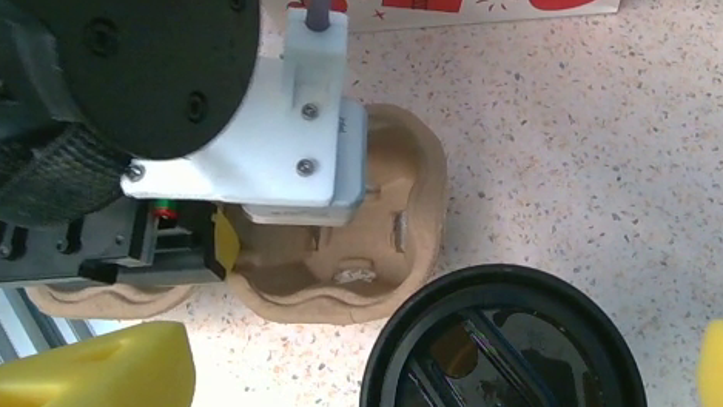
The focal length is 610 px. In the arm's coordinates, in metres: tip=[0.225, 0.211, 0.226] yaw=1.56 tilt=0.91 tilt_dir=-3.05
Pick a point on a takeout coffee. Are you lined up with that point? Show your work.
Takeout coffee: at (503, 383)
Spot straight below the gripper: (484, 380)
Error right in the picture ≈ 0.006 m
Error up in the picture ≈ -0.001 m
Picture right, in the arm's axes = (cos(yaw), sin(yaw)) = (cos(1.56), sin(1.56)) = (0.011, 1.000)
Picture up, in the arm's axes = (-sin(yaw), cos(yaw)) = (-1.000, 0.011)
Move = error right * picture right + error up * picture up = 0.006 * (0.011, 1.000) + (-0.001) * (-1.000, 0.011) = (0.001, 0.006) m
Goal = tip + move = (0.225, 0.211) + (0.001, 0.006) = (0.226, 0.217) m
Length of the move = sqrt(0.001^2 + 0.006^2) = 0.006 m
Lined up (within 0.02 m)? 0.006 < 0.02, so yes
